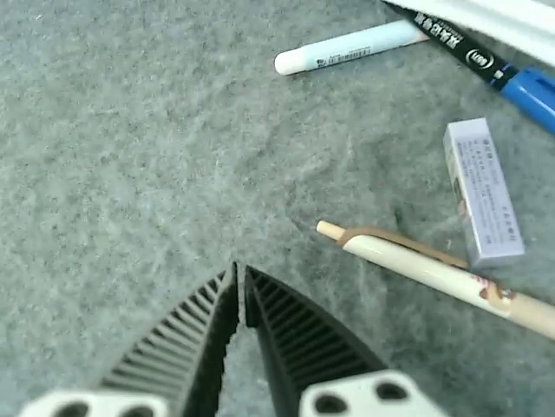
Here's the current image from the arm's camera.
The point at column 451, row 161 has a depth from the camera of 16.8 cm.
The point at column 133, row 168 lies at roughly 20.9 cm from the camera.
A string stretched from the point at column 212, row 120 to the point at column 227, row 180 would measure 3.6 cm.
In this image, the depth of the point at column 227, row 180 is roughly 19.4 cm.
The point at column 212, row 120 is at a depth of 20.6 cm.
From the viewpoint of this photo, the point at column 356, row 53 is 19.8 cm away.
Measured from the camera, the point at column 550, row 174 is 16.5 cm away.
